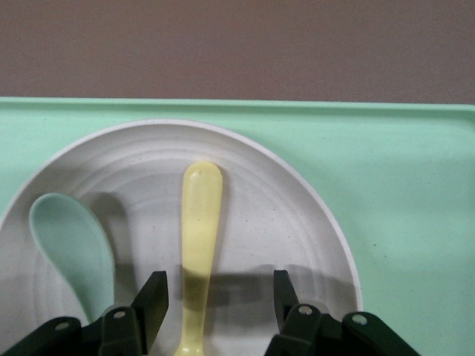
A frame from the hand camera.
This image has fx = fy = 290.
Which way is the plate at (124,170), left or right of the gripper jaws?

Confirmed: left.

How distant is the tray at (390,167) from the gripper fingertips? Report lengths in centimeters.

It's 11.6 centimeters.

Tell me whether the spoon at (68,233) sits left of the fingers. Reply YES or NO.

YES

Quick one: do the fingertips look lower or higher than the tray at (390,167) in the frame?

The fingertips are lower in the frame.

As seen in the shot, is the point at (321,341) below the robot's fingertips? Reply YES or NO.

YES.

